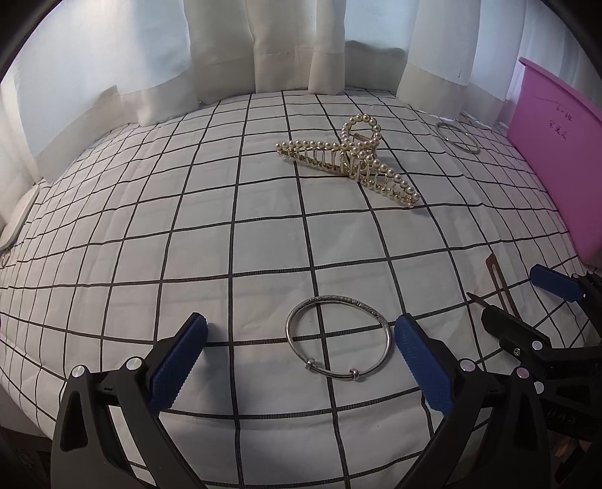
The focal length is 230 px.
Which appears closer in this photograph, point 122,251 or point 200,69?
point 122,251

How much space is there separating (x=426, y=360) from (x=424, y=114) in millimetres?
340

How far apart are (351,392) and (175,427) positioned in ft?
0.30

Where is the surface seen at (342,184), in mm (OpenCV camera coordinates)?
(32, -51, 168)

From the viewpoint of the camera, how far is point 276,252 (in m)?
0.14

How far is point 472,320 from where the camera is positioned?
0.359ft

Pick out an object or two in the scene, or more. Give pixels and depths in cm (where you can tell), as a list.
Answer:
- tablecloth (188, 233): 14.3 cm
- checked cloth (263, 241): 14.0 cm
- hair clip (500, 288)
- bangle (338, 337)

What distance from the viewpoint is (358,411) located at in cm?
8.8

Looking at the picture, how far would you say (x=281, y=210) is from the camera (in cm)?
15.3

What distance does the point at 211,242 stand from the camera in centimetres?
14.0

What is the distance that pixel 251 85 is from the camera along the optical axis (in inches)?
10.89

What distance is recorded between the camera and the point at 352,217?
15.0cm

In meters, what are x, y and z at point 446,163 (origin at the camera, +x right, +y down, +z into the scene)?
(0.148, -0.090, 0.190)

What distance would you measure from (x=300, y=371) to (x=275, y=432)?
3.4 cm

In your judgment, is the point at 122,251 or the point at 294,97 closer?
the point at 122,251

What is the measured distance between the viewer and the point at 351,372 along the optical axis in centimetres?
9.9

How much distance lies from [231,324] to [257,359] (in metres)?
0.02

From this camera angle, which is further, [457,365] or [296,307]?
[296,307]
